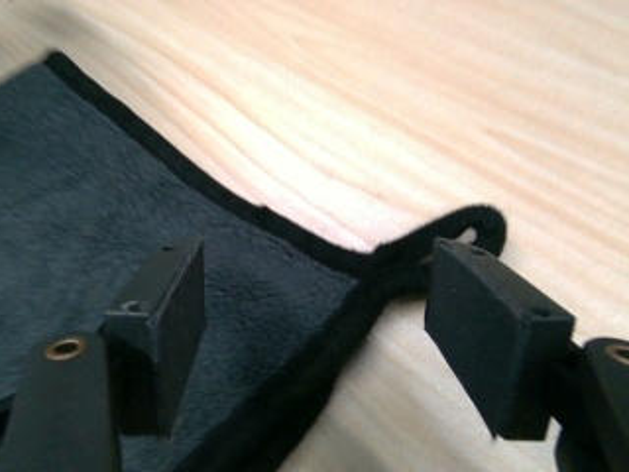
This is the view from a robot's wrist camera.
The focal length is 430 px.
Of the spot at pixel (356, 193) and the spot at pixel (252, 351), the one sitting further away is the spot at pixel (356, 193).
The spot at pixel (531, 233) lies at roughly 14.9 cm from the camera.
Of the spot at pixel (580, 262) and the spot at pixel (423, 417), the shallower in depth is the spot at pixel (423, 417).
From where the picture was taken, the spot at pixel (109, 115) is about 17.8 cm away.
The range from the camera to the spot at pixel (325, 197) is 15.9 cm.
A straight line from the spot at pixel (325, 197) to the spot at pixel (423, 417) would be 7.9 cm long.
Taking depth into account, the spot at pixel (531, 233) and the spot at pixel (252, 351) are 10.1 cm apart.
